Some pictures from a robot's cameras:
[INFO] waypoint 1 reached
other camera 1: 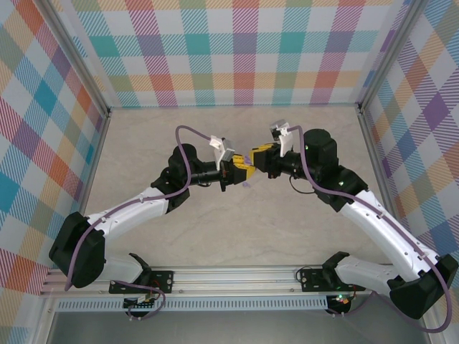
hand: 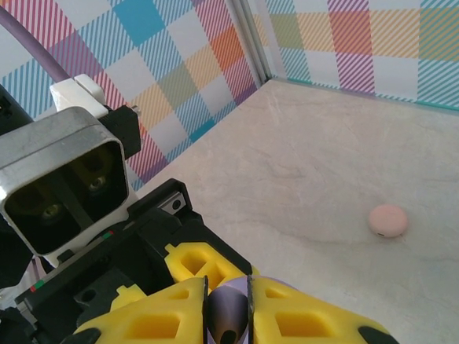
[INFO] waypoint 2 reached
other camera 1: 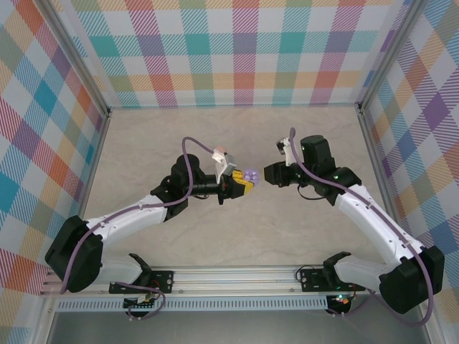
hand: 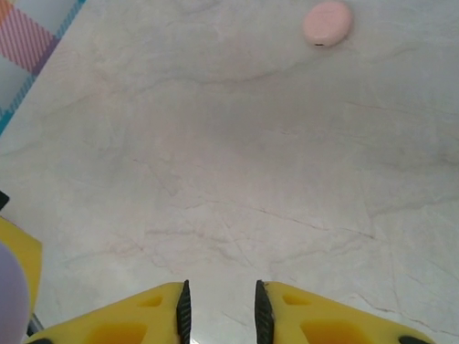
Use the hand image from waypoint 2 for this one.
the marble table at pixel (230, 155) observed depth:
37.9 centimeters
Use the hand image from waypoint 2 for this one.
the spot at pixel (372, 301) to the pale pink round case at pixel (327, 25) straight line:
25.9 centimeters
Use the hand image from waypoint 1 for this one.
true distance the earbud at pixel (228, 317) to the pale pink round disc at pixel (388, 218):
41.9 centimeters
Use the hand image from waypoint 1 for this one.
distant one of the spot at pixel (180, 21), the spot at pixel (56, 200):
the spot at pixel (180, 21)
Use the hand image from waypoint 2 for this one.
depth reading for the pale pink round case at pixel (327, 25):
35.8 centimeters
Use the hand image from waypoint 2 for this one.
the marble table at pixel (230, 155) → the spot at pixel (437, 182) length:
18.9 centimeters
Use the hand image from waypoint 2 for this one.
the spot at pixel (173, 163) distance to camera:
41.2 centimeters
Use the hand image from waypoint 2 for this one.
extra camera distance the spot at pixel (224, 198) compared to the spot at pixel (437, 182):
8.5 centimeters
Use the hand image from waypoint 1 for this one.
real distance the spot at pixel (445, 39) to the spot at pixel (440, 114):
12.4 centimeters
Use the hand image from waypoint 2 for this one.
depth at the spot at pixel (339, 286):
28.8 centimeters
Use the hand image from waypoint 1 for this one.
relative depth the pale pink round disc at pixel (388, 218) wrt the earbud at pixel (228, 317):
35.3 centimeters
